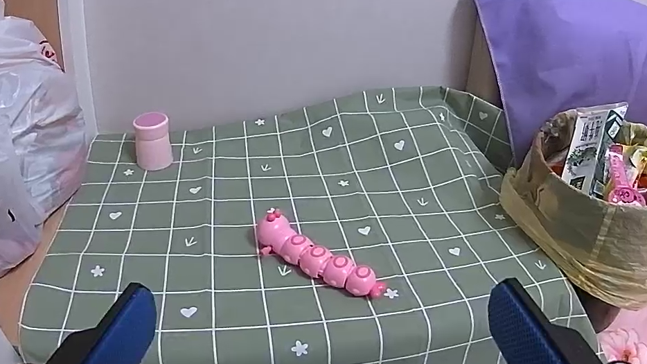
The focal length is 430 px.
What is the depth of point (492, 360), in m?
0.400
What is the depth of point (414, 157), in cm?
58.6
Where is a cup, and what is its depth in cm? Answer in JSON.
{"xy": [152, 126], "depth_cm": 53.1}
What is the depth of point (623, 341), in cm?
48.0
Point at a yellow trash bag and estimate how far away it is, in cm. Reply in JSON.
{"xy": [607, 248], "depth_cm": 38.6}
